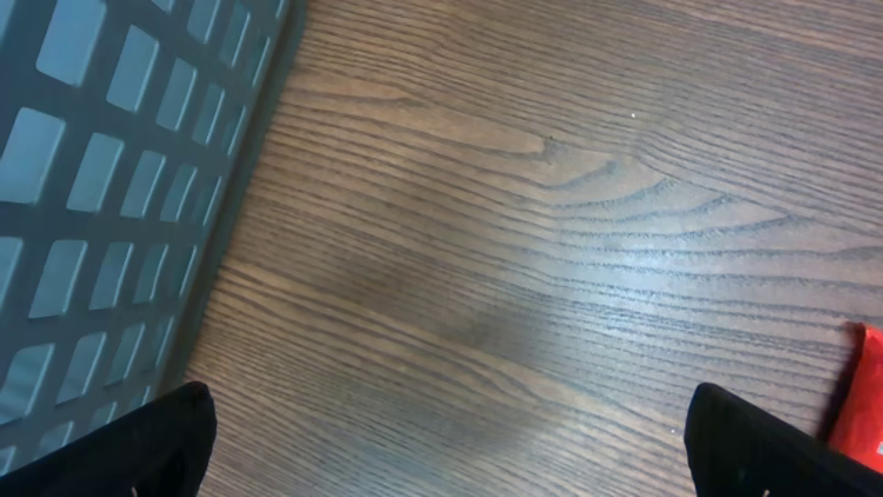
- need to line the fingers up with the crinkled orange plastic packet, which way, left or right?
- right
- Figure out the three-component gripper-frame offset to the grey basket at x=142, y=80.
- 3.9 inches to the left, 2.3 inches up and 3.4 inches forward
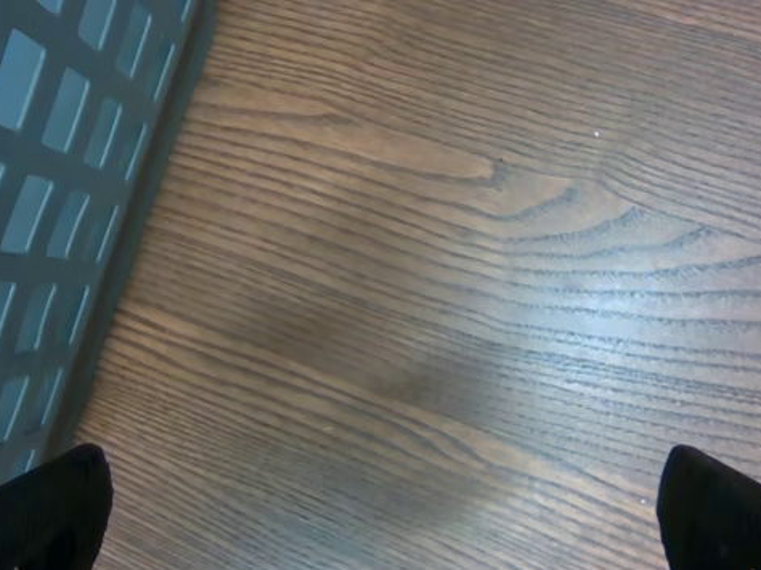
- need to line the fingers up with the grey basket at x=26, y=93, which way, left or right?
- left
